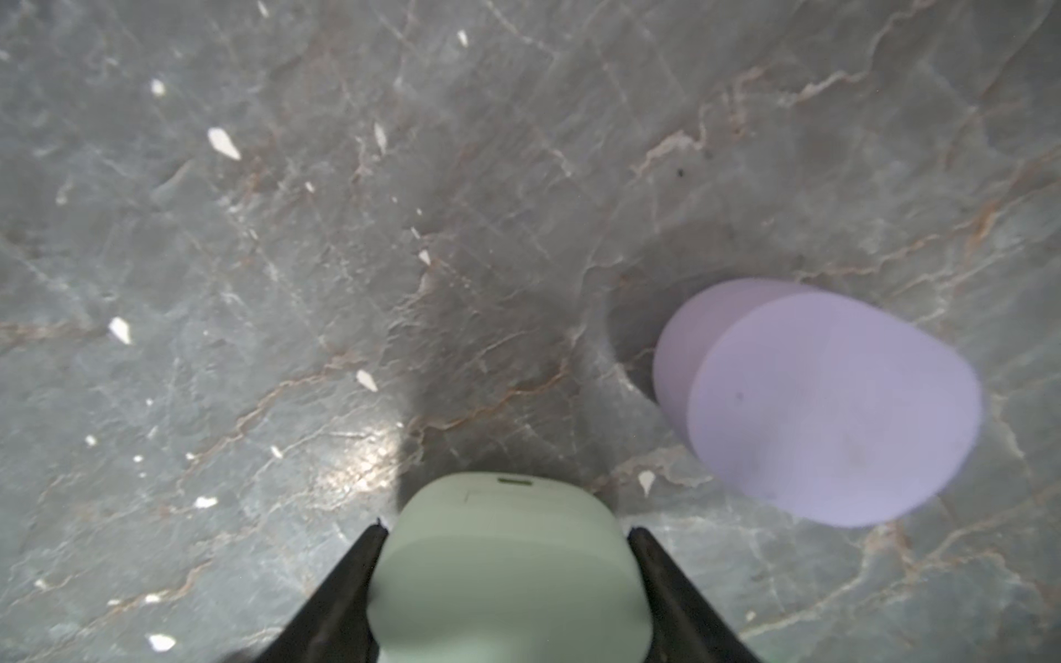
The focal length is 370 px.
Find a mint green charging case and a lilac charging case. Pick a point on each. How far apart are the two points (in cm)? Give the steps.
Mint green charging case: pixel (504, 579), depth ≈ 7.3 cm
Lilac charging case: pixel (815, 402), depth ≈ 6.9 cm
Gap in the image plane ≈ 6.7 cm
Depth gap = 7.3 - 6.9 = 0.4 cm
Distance = √(gap in the image plane² + depth gap²) = √(6.7² + 0.4²) = 6.7 cm
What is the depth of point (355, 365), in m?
0.09
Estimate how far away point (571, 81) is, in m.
0.08
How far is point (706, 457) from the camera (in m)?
0.07
